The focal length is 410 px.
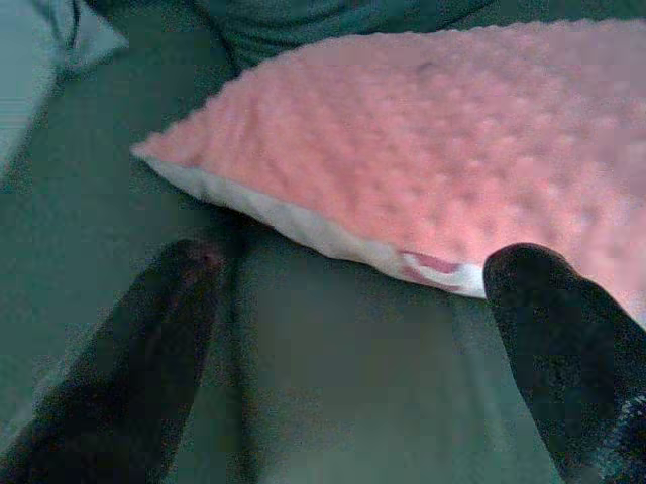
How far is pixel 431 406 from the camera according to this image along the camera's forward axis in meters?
0.229

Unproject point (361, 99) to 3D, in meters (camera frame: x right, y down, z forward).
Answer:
(0.021, -0.092, 0.260)

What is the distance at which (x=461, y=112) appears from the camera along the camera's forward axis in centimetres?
22.2

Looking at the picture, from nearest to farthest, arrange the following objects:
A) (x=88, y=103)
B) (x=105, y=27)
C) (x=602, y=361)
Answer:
1. (x=602, y=361)
2. (x=88, y=103)
3. (x=105, y=27)

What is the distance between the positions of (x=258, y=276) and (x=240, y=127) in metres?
0.113

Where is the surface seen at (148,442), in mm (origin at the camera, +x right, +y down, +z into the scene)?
(-28, 31, 63)

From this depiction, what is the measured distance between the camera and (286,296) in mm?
296

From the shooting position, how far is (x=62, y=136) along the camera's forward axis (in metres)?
0.331

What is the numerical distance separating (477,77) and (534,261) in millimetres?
187

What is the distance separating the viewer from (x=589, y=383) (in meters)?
0.062

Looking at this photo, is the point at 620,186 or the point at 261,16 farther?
the point at 261,16

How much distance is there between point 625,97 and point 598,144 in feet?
0.105

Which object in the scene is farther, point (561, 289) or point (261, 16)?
point (261, 16)

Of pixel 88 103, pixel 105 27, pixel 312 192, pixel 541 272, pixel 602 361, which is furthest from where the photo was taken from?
pixel 105 27

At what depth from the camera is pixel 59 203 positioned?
278 millimetres

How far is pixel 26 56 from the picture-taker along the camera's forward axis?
1.218 ft

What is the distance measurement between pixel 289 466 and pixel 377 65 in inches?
10.48

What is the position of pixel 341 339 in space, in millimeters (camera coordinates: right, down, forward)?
(8, 62, 261)

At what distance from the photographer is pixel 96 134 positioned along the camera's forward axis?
0.333 meters

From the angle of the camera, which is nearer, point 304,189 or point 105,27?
point 304,189

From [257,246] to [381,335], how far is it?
14.0cm

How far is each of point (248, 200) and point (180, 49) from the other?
288mm

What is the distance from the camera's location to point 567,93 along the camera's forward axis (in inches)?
8.06
